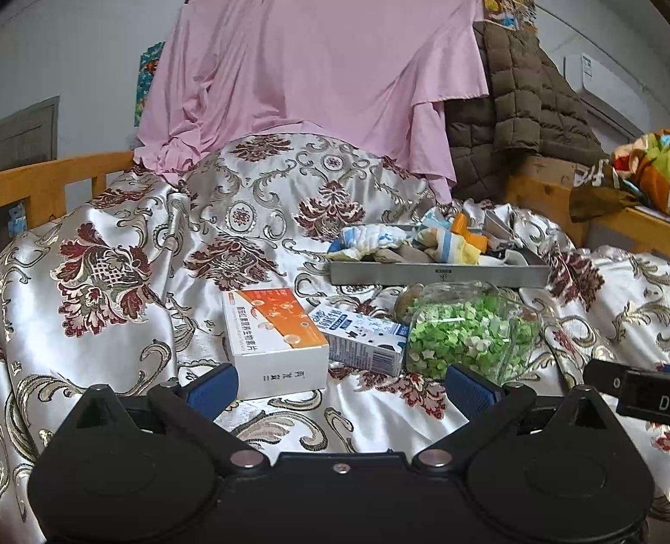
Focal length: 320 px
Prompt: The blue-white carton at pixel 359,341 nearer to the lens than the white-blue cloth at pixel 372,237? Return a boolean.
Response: True

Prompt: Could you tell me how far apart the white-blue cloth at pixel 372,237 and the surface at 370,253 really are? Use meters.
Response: Roughly 0.025 m

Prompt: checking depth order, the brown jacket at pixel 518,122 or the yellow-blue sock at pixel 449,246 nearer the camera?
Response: The yellow-blue sock

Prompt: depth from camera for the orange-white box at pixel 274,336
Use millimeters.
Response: Roughly 253 mm

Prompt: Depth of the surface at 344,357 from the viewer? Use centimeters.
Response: Roughly 31.1 cm

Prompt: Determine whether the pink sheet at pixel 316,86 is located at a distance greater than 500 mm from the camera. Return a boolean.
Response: True

